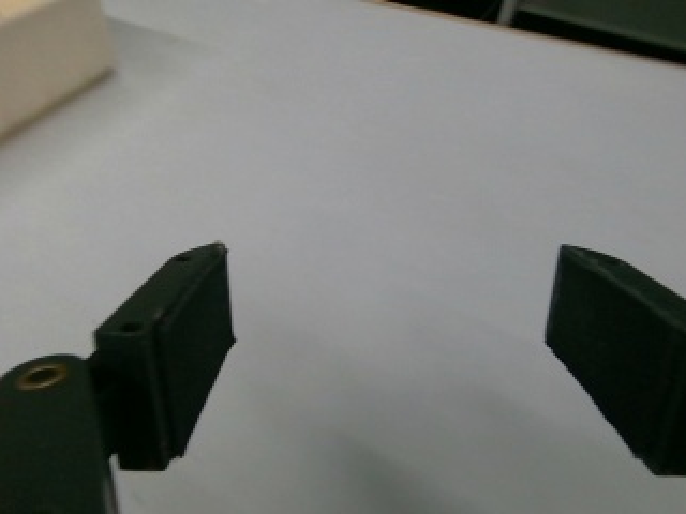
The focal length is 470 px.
How far into the scene is the spot at pixel (676, 369), counting from the camera (metres)? Answer in JSON.
=> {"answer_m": 0.069}
How far into the scene is the spot at pixel (461, 339), counting from the camera (metres)? Answer in JSON.
=> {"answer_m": 0.169}
How far into the scene is the spot at pixel (669, 407), counting from the camera (metres)? Answer in JSON.
=> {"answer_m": 0.070}
How far into the scene is the spot at pixel (556, 112), counting from the camera (metres)? Answer in JSON.
=> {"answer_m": 0.266}
How far into the scene is the spot at pixel (43, 112), counting from the camera (metres)? Answer in JSON.
=> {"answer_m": 0.242}
How far into the scene is the spot at pixel (155, 405), counting from the camera (metres)? Answer in JSON.
=> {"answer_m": 0.069}
Please report the distance between the lens and the spot at pixel (408, 58). Report lengths in metres. Answer in JSON.
=> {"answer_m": 0.297}
